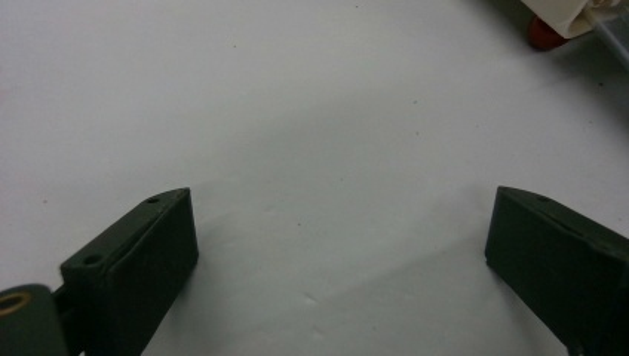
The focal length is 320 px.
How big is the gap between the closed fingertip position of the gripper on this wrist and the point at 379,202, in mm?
18

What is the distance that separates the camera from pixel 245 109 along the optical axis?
0.137 metres

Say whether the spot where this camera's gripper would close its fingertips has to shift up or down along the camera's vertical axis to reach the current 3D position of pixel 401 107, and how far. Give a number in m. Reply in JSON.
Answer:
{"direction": "up", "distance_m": 0.037}

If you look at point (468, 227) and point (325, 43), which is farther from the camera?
point (325, 43)

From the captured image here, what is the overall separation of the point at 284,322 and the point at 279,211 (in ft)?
0.126

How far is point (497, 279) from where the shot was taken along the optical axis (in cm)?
9.5

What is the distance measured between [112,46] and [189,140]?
0.215 ft

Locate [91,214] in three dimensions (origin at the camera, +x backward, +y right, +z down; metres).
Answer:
(-0.116, -0.081, 0.013)

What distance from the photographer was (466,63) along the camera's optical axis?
15.2cm

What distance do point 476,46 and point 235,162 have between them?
0.129 m

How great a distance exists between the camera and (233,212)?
0.119 meters

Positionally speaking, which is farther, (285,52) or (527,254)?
(285,52)

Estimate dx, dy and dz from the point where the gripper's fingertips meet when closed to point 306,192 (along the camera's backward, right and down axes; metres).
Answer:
(-0.011, -0.013, -0.001)

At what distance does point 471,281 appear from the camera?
4.46 inches

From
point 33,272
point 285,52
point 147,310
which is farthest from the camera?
point 285,52

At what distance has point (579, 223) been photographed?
0.073 m

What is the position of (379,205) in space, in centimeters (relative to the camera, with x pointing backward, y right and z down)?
(-12.2, 2.5, 1.1)

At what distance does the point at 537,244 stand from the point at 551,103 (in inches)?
3.84

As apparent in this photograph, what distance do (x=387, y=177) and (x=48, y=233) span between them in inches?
4.95

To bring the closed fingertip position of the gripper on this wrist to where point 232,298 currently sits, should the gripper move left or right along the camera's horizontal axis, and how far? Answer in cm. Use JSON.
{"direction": "left", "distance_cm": 3.8}

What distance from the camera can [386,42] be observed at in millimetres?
155

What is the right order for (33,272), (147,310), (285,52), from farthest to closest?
(285,52) > (33,272) > (147,310)

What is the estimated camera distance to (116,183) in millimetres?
121

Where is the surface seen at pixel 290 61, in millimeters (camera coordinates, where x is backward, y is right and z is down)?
(-148, -11, -54)

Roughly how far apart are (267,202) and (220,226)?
0.019m

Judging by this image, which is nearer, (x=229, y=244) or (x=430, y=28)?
(x=229, y=244)

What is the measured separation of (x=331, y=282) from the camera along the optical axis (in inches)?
4.39
